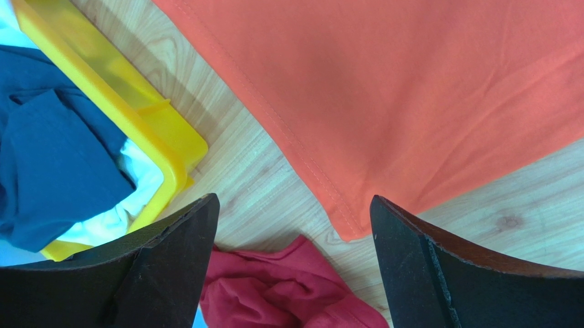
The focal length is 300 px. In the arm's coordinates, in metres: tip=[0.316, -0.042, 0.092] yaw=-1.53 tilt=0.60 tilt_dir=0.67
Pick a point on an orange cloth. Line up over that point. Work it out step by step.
Orange cloth: pixel (412, 96)
Going straight down, the gripper lands at: (337, 151)
Error right in the picture: about 0.046 m
Error up in the picture: about 0.044 m
Picture right, in the arm's axes = (cos(yaw), sin(yaw)) = (cos(-1.53), sin(-1.53)) = (0.041, -0.999)
Picture up, in the arm's axes = (-sin(yaw), cos(yaw)) = (0.999, 0.041)
Move = error right * picture right + error up * picture up = 0.046 * (0.041, -0.999) + 0.044 * (0.999, 0.041) = (0.046, -0.044) m
Target = tip + move = (0.316, -0.042) + (0.046, -0.044) = (0.362, -0.086) m
Length of the move = sqrt(0.046^2 + (-0.044)^2) = 0.064 m
Already lined up (within 0.02 m)? 0.064 >= 0.02, so no
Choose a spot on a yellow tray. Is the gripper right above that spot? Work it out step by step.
Yellow tray: pixel (57, 28)
Going straight down, the gripper lands at: (337, 151)
Error right in the picture: about -0.207 m
Error up in the picture: about 0.084 m
Picture right, in the arm's axes = (cos(yaw), sin(yaw)) = (cos(-1.53), sin(-1.53)) = (0.041, -0.999)
Picture up, in the arm's axes = (-sin(yaw), cos(yaw)) = (0.999, 0.041)
Move = error right * picture right + error up * picture up = -0.207 * (0.041, -0.999) + 0.084 * (0.999, 0.041) = (0.075, 0.210) m
Target = tip + move = (0.316, -0.042) + (0.075, 0.210) = (0.391, 0.168) m
Length of the move = sqrt(0.075^2 + 0.210^2) = 0.223 m
Lined up (within 0.02 m)? 0.223 >= 0.02, so no
